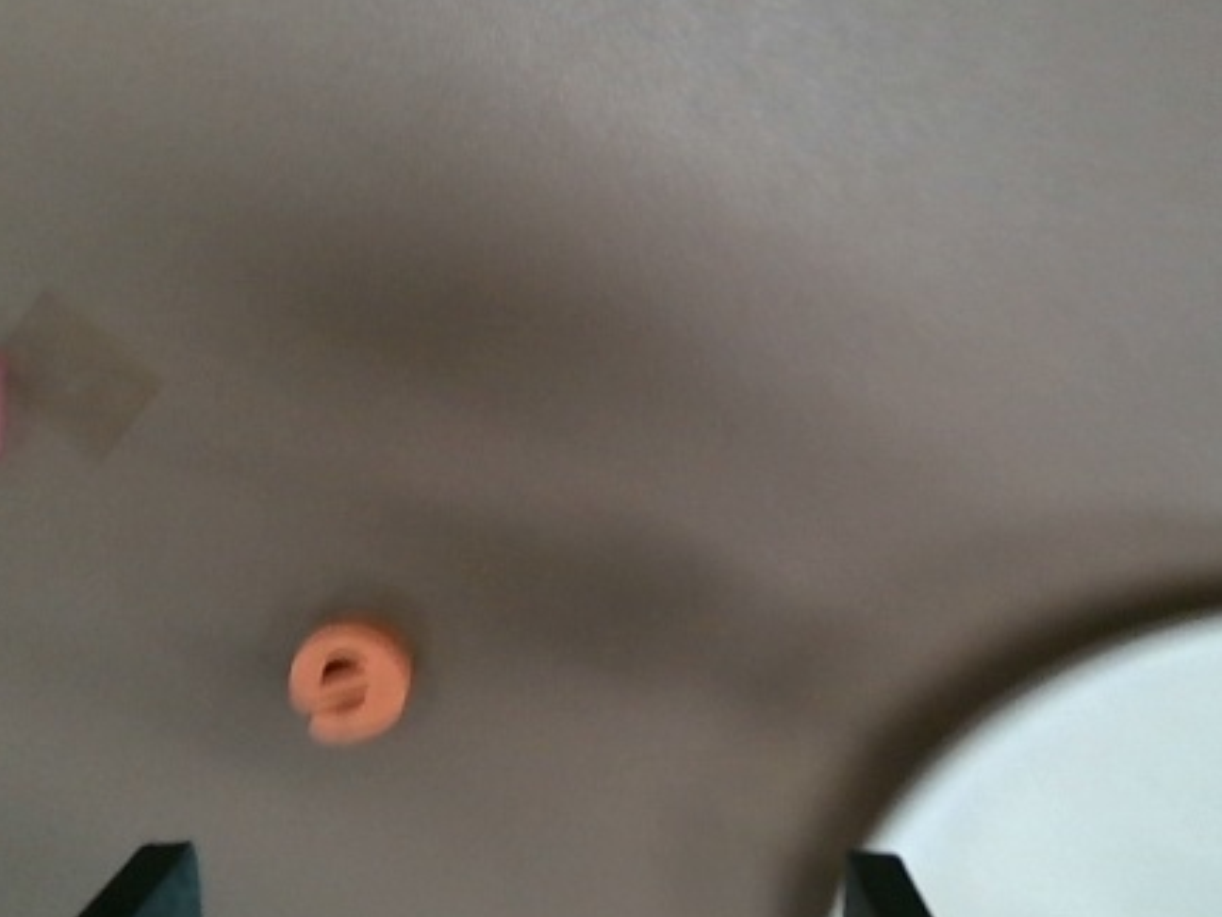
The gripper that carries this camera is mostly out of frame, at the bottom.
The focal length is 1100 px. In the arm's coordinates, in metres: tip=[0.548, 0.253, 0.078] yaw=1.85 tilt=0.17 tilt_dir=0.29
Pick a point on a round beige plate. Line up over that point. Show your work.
Round beige plate: pixel (1189, 870)
Where the gripper would land: (550, 641)
Gap right in the image ≈ 0.151 m
Gap up in the image ≈ -0.061 m
Image right, in the arm's axes = (cos(yaw), sin(yaw)) = (cos(1.85), sin(1.85)) = (-0.276, 0.961)
Image up, in the arm's axes = (-sin(yaw), cos(yaw)) = (-0.961, -0.276)
Move = gap right × image right + gap up × image up = 0.151 × (-0.276, 0.961) + (-0.061) × (-0.961, -0.276) = (0.017, 0.162) m
Goal = tip + move = (0.548, 0.253) + (0.017, 0.162) = (0.565, 0.415) m
Distance to move = √(0.017² + 0.162²) = 0.163 m
Already lined up (within 0.02 m)? 0.163 ≥ 0.02, so no
